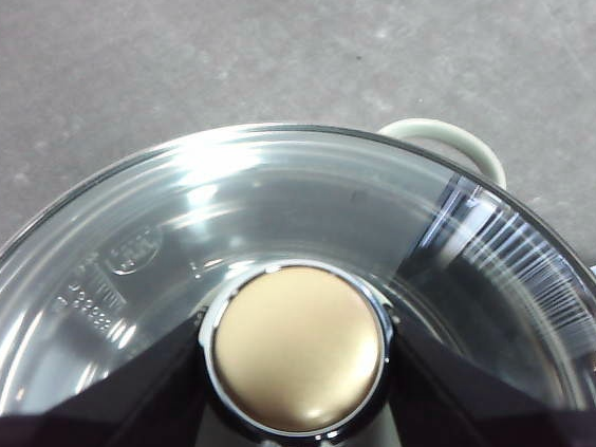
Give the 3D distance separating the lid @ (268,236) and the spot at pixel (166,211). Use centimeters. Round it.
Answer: 5
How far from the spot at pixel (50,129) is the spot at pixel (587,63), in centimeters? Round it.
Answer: 47
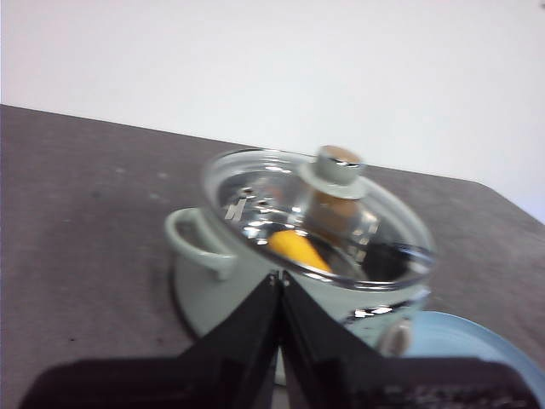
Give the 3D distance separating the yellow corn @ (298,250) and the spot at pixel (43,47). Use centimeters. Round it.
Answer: 57
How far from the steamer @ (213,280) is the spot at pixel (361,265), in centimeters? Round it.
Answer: 21
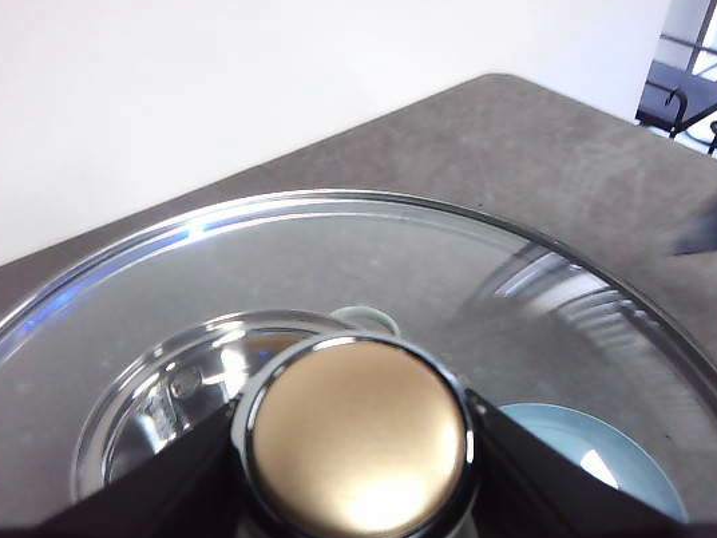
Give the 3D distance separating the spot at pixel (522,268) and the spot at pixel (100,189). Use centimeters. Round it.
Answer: 70
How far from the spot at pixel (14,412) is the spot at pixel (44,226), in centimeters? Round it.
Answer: 67
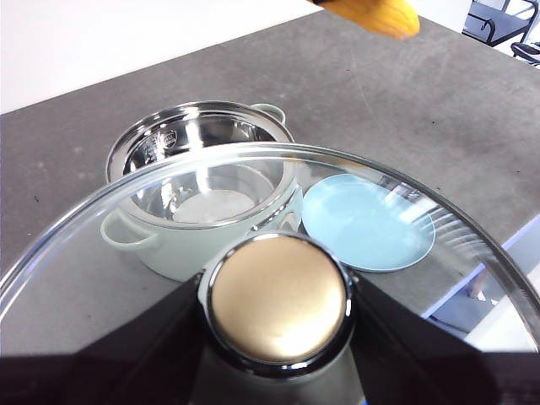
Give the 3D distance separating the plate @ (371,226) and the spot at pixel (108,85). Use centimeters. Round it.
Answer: 64
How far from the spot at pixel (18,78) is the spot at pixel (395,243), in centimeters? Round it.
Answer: 76
